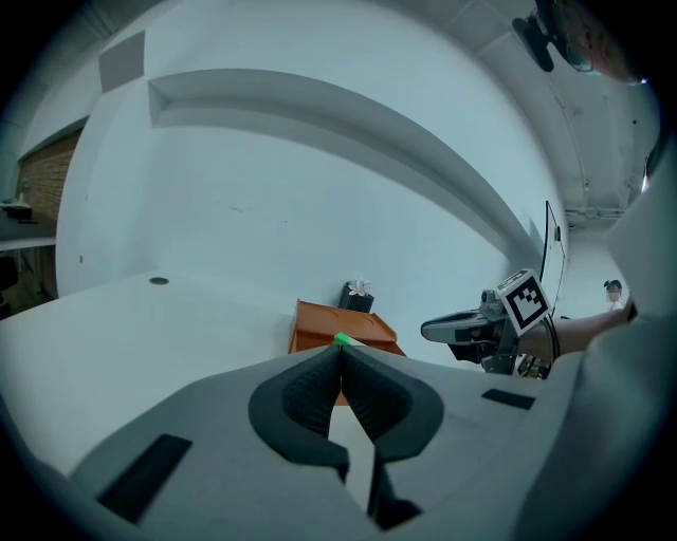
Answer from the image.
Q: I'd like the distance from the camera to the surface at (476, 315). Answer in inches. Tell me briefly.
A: The surface at (476, 315) has a depth from the camera of 8 in.
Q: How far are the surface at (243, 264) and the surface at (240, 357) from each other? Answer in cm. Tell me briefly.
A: The real-world distance between the surface at (243, 264) and the surface at (240, 357) is approximately 36 cm.
